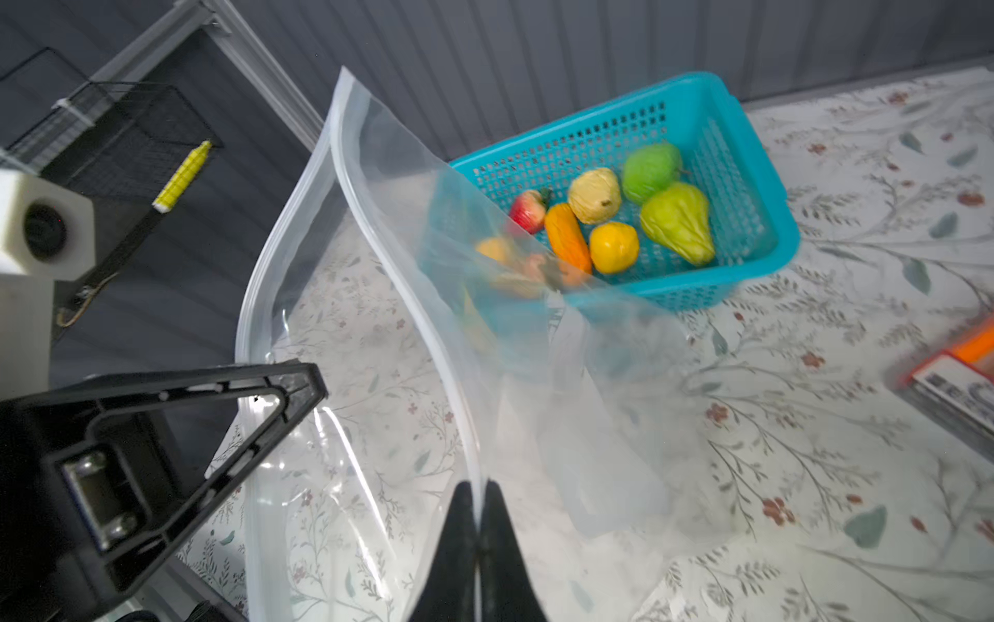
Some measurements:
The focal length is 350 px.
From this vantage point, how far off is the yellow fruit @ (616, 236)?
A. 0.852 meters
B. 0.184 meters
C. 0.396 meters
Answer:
C.
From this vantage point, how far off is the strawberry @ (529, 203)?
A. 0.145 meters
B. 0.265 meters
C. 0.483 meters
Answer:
C.
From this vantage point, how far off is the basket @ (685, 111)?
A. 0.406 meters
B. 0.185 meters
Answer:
A.
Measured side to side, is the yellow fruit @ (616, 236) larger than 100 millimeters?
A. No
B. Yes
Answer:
A.
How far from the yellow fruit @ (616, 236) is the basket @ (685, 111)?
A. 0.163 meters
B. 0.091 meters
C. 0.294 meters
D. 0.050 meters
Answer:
A.
